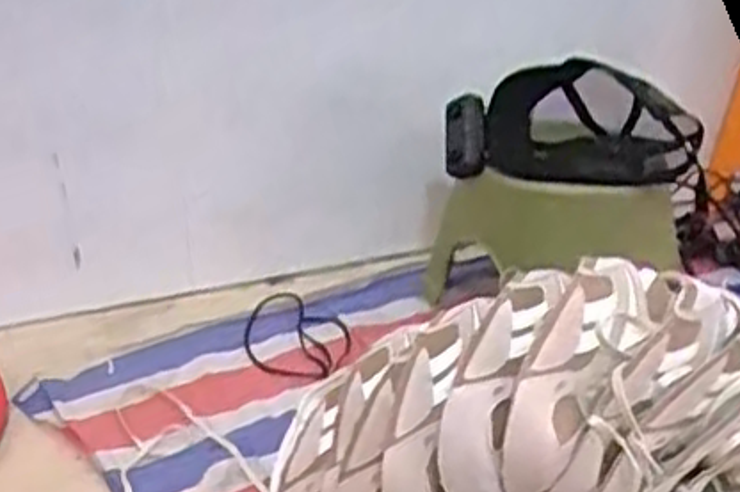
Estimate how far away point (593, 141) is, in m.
1.194
